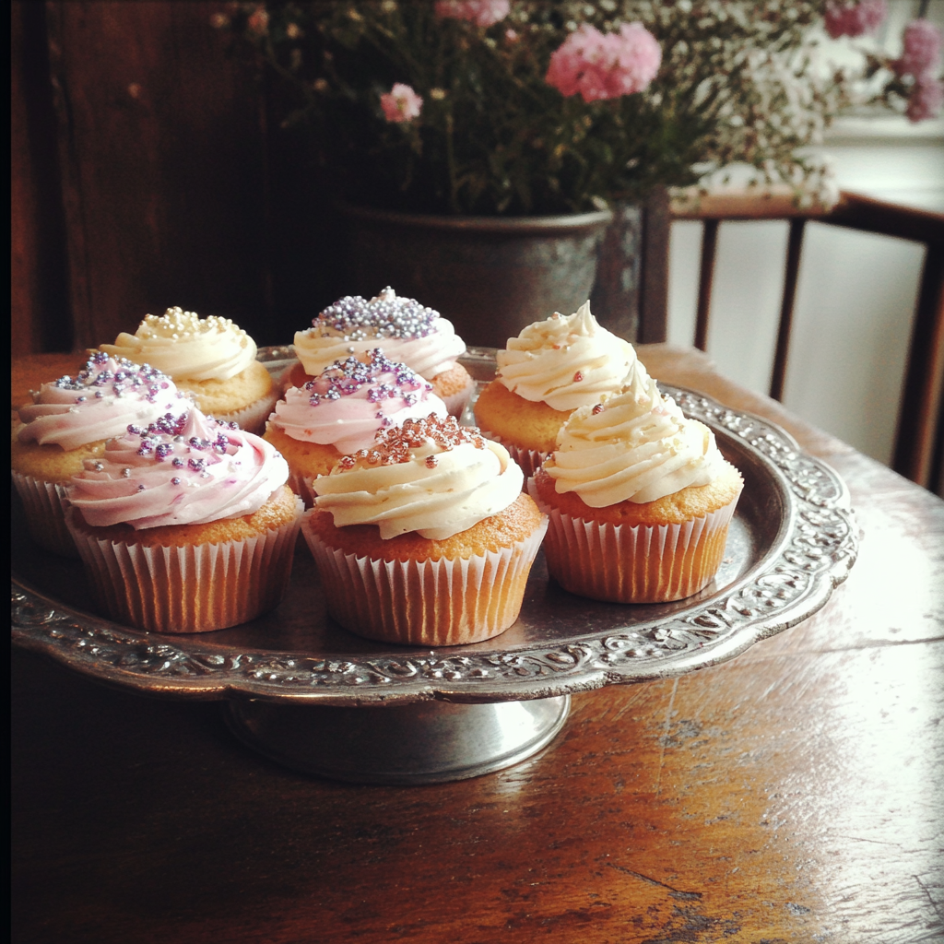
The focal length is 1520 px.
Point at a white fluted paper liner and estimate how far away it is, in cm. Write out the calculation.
Pixel: (425, 592)
Endpoints: (324, 594), (523, 592)
Size in pixels = √((523 - 324)² + (594 - 592)²) = 199 px
Actual size ≈ 6.1 cm
Distance from the camera = focal length · actual size / size in pixels = 1520 · 6.1 / 199 = 46.6 cm
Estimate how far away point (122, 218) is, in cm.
89.3
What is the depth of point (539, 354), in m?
0.563
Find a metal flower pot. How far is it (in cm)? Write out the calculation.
Pixel: (477, 265)
Endpoints: (348, 257), (595, 274)
Size in pixels = √((595 - 348)² + (274 - 257)²) = 248 px
Actual size ≈ 11.9 cm
Distance from the camera = focal length · actual size / size in pixels = 1520 · 11.9 / 248 = 72.9 cm
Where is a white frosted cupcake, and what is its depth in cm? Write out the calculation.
Pixel: (425, 536)
Endpoints: (319, 563), (536, 507)
Size in pixels = √((536 - 319)² + (563 - 507)²) = 224 px
Actual size ≈ 6.9 cm
Distance from the camera = focal length · actual size / size in pixels = 1520 · 6.9 / 224 = 46.8 cm
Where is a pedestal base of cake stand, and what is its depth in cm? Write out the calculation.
Pixel: (398, 737)
Endpoints: (240, 737), (562, 725)
Size in pixels = √((562 - 240)² + (737 - 725)²) = 322 px
Actual size ≈ 9.7 cm
Distance from the camera = focal length · actual size / size in pixels = 1520 · 9.7 / 322 = 45.8 cm
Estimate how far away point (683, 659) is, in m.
0.417
